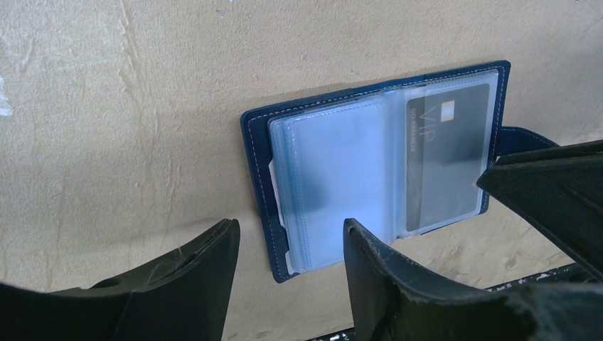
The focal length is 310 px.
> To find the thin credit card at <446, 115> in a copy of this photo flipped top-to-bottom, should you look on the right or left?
right
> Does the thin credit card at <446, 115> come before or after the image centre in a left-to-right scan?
after
